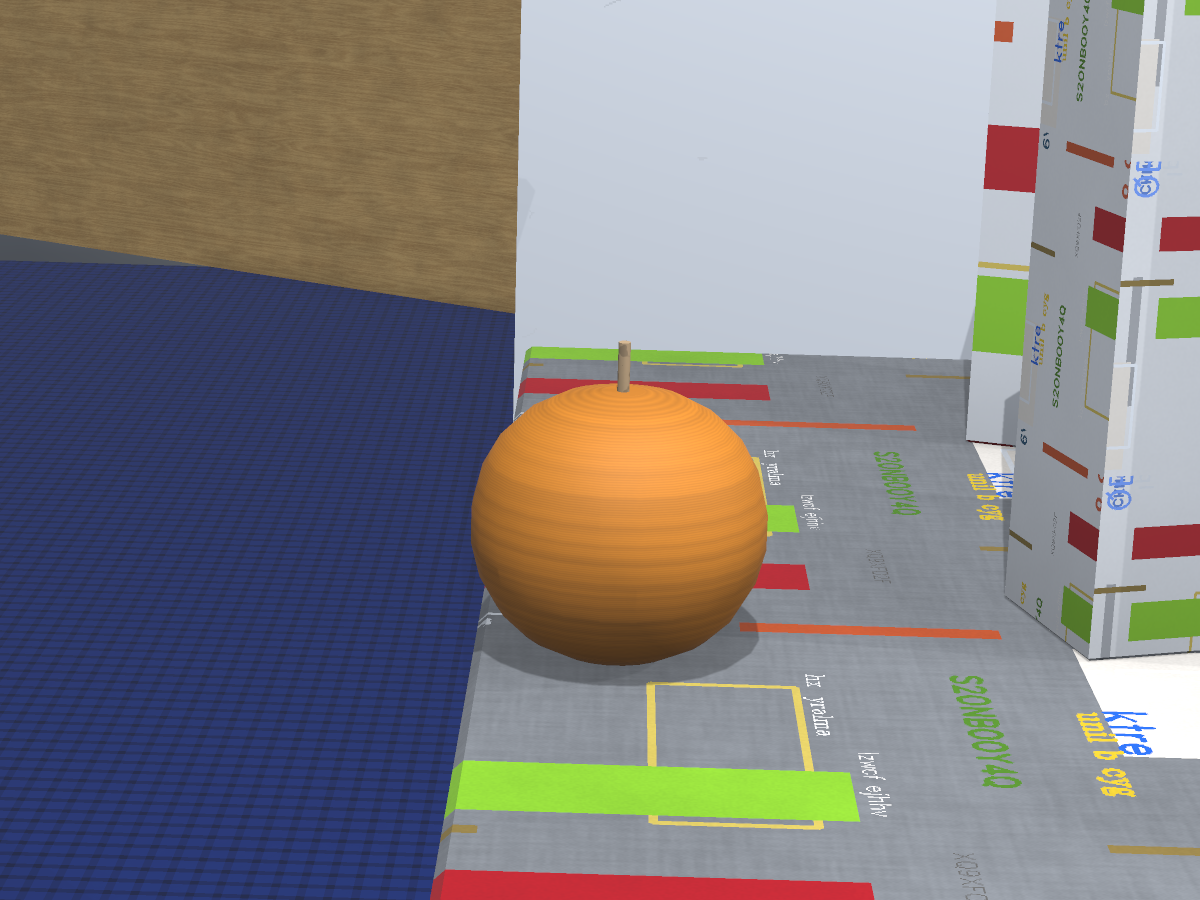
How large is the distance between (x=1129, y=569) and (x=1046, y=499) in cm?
2.7

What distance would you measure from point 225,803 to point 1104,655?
206.7 cm

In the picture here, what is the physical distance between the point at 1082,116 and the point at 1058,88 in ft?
0.041

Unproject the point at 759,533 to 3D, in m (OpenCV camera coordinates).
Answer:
(0.032, 0.017, 0.508)

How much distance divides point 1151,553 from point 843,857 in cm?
12.8

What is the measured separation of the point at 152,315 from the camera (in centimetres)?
459.0

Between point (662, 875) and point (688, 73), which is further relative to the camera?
point (688, 73)

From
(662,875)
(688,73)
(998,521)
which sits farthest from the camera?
(688,73)

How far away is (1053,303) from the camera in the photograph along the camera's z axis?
0.537m

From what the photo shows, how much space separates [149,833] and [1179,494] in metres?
2.031

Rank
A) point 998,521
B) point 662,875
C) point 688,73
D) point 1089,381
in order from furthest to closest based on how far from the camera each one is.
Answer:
1. point 688,73
2. point 998,521
3. point 1089,381
4. point 662,875

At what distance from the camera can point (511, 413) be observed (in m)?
3.998

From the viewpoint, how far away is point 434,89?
466.7cm

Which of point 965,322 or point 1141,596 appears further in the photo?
point 965,322

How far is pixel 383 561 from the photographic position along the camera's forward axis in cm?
326.6

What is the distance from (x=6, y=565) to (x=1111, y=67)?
2.841 m

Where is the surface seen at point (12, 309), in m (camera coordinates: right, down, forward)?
(-1.068, -0.255, 4.604)

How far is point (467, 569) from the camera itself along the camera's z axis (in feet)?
10.645

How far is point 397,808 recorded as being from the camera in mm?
2518

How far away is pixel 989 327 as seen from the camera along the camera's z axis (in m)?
0.685

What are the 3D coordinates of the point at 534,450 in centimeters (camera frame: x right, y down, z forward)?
(-1.3, 0.0, 50.0)

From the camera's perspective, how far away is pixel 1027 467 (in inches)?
21.78

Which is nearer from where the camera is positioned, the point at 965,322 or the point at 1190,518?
the point at 1190,518
